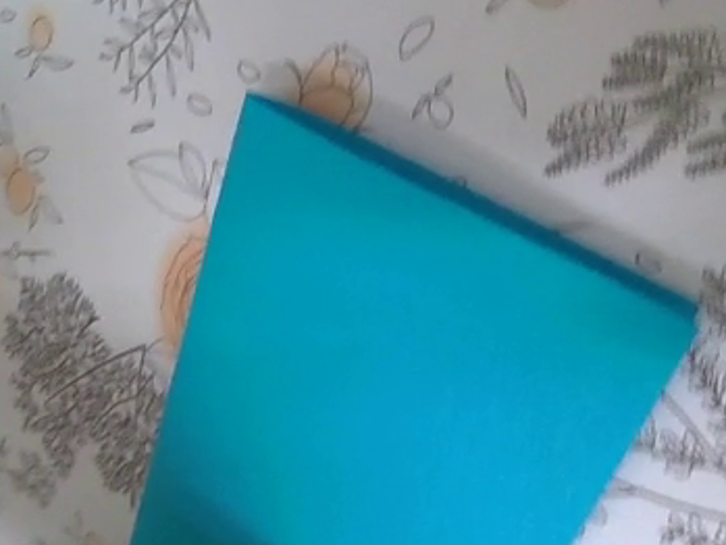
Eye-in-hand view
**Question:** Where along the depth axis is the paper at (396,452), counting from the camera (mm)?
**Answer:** 160

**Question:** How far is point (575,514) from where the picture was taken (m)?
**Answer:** 0.144

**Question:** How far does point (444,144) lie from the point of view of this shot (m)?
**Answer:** 0.151

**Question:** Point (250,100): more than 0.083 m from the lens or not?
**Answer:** Yes.

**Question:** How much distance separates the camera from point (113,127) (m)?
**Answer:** 0.197

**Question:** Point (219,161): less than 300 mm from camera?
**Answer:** Yes.

